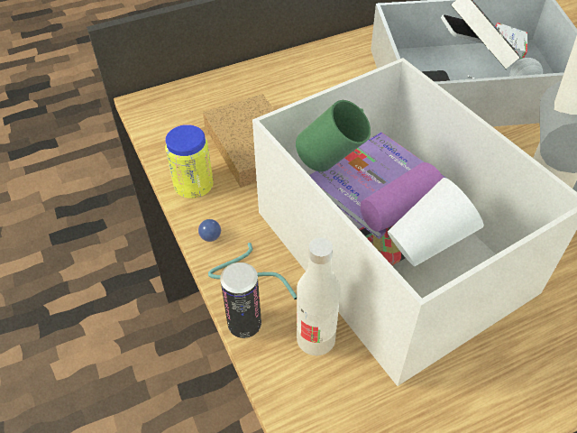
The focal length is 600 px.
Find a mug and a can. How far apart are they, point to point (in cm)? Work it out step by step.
Mug: pixel (328, 139), depth ≈ 88.1 cm
Can: pixel (242, 299), depth ≈ 84.9 cm
Gap across the image ≈ 26.1 cm
Depth gap = 88.1 − 84.9 = 3.2 cm
Total distance = √(gap across the image² + depth gap²) = √(26.1² + 3.2²) = 26.3 cm
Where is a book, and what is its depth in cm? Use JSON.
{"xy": [486, 32], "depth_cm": 118.6}
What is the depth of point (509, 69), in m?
1.374
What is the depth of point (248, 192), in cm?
113.7
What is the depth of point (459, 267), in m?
1.017
